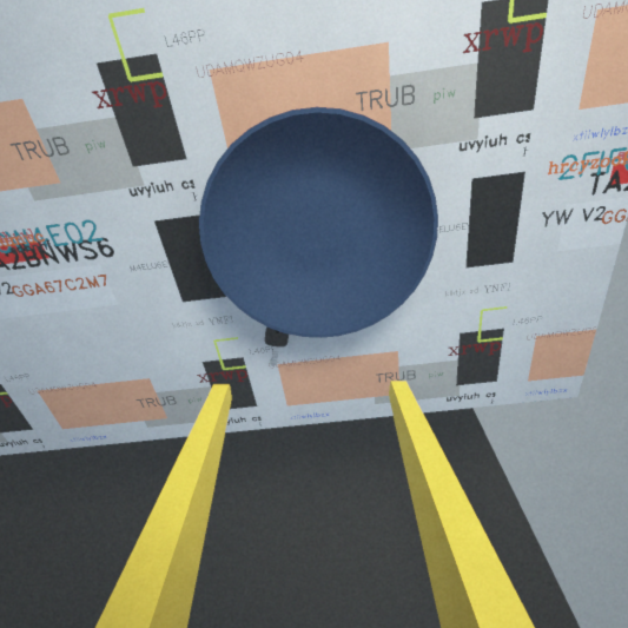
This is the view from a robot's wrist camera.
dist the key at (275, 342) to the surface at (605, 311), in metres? 1.247 m or so.
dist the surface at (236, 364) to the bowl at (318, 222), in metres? 0.162 m or so.
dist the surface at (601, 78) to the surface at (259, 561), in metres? 0.681 m or so.
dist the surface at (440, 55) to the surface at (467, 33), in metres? 0.019 m or so.
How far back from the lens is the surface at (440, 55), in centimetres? It's 24.6 cm away.
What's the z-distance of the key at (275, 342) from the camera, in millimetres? 357 mm or so.
